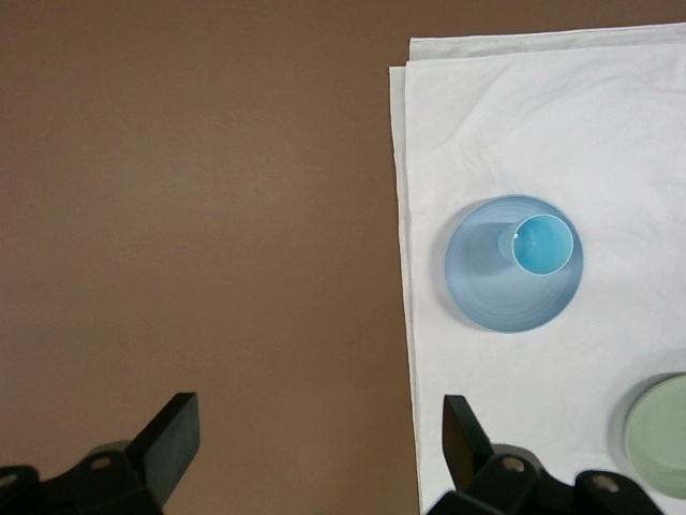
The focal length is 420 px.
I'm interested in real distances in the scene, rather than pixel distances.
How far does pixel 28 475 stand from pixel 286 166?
0.538 m

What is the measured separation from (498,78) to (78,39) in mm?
599

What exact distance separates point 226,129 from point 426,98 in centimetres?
28.8

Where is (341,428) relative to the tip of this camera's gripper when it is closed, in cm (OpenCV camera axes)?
(0.2, 19.8, 48.5)

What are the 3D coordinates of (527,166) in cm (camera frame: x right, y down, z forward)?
(25.8, -13.5, 58.8)

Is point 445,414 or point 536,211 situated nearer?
point 445,414

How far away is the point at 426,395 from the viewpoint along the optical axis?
25.02 inches

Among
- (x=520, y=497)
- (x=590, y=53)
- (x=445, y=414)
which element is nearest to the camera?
(x=520, y=497)

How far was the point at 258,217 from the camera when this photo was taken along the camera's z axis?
2.015 feet

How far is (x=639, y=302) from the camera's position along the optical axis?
1.993 feet

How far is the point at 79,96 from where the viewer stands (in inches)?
23.63

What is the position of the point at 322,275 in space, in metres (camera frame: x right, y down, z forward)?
(-0.036, 0.019, 0.622)

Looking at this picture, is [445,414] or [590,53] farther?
[590,53]

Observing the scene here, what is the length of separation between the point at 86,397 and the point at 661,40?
0.994 meters

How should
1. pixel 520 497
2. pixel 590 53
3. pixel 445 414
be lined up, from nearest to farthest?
1. pixel 520 497
2. pixel 445 414
3. pixel 590 53

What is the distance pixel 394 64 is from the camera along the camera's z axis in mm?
579

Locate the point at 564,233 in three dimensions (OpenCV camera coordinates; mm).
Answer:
(278, -37, 527)

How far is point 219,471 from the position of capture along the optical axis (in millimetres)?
666

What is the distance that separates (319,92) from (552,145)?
33.7 centimetres

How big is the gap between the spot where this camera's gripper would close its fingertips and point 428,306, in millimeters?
473

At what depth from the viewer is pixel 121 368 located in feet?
2.134

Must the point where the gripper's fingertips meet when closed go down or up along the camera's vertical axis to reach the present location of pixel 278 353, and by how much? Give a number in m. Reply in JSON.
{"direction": "down", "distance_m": 0.078}

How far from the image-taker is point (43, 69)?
0.597 m

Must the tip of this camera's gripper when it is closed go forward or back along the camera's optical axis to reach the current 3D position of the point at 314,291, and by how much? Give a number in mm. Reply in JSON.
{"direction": "forward", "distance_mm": 461}

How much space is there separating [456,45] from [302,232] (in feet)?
1.109

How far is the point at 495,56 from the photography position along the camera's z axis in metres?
0.571

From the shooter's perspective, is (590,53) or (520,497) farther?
(590,53)
